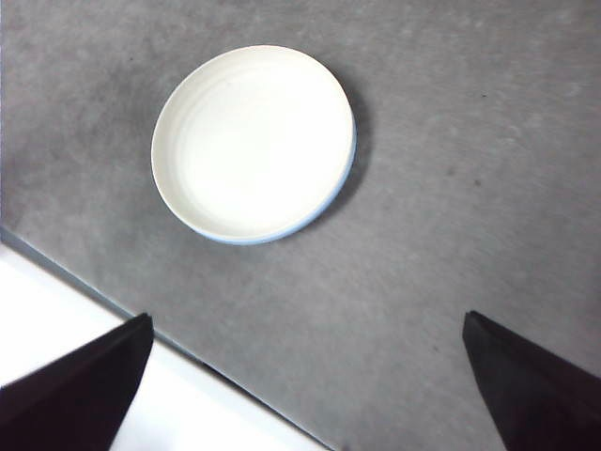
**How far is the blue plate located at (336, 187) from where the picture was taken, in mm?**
378 mm.

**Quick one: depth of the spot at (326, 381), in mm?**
356 mm.

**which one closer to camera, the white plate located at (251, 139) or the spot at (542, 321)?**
The spot at (542, 321).

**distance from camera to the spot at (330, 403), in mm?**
350 mm.

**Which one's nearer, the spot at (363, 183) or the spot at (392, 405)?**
The spot at (392, 405).

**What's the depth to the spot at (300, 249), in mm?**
396 mm.

